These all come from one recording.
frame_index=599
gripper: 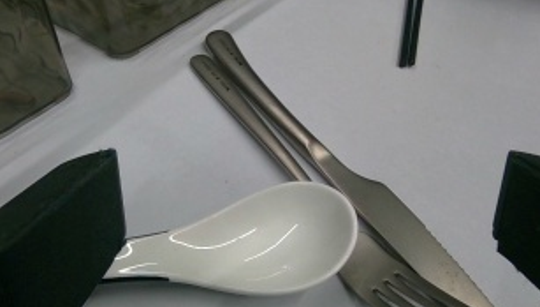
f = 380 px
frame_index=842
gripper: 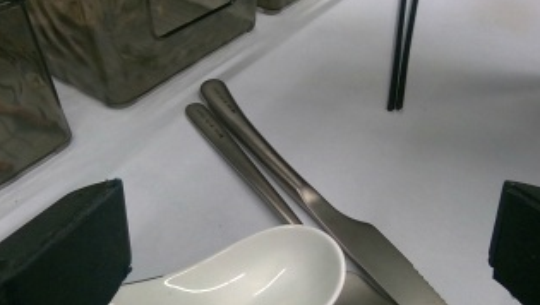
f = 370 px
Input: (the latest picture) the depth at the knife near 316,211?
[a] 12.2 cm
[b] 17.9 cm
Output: [b] 17.9 cm
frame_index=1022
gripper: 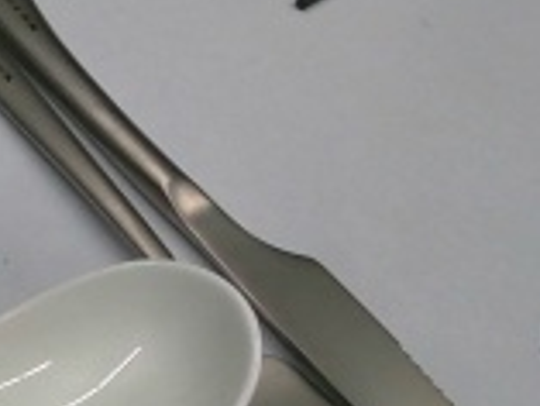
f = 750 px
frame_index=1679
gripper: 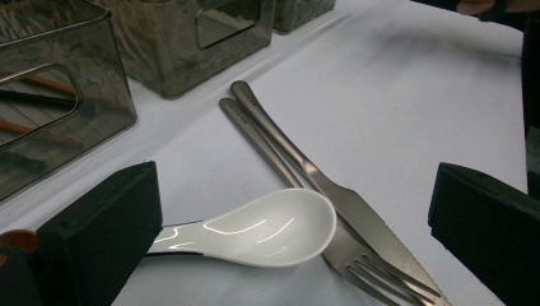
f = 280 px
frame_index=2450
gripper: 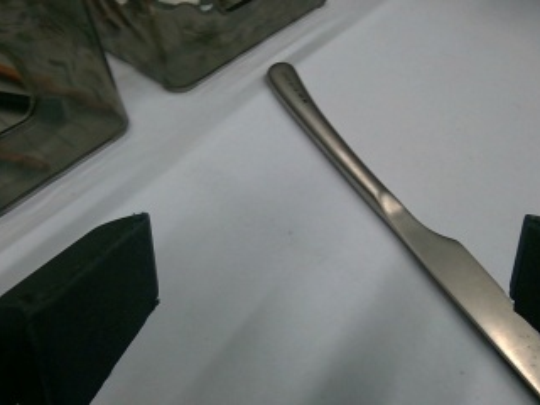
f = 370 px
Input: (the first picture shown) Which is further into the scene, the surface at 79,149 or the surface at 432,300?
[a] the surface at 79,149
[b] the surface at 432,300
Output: [a] the surface at 79,149
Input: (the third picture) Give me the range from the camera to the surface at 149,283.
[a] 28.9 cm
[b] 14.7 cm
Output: [b] 14.7 cm
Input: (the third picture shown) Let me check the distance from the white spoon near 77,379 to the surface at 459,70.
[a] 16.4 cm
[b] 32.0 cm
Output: [a] 16.4 cm
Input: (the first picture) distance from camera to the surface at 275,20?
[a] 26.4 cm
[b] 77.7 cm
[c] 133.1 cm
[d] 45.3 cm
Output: [a] 26.4 cm
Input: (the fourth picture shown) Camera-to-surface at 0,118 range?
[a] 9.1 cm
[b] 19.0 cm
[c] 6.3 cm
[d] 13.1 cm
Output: [b] 19.0 cm
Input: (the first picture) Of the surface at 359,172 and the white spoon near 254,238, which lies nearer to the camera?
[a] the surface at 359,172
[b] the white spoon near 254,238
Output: [b] the white spoon near 254,238
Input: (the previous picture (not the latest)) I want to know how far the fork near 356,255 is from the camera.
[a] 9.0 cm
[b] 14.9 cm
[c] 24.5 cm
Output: [b] 14.9 cm
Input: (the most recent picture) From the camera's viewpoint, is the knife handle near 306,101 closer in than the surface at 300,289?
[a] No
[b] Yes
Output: [a] No
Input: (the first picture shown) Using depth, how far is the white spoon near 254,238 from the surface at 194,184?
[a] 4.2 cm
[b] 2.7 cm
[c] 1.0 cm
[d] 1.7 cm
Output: [a] 4.2 cm
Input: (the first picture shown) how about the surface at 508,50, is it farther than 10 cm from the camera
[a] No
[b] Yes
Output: [b] Yes
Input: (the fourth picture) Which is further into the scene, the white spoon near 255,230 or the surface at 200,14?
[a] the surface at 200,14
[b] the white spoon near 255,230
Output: [a] the surface at 200,14
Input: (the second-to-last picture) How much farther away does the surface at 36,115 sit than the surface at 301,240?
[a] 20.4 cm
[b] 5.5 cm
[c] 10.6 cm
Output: [b] 5.5 cm
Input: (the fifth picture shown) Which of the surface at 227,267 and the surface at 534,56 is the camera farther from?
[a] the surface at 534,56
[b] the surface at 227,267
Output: [a] the surface at 534,56
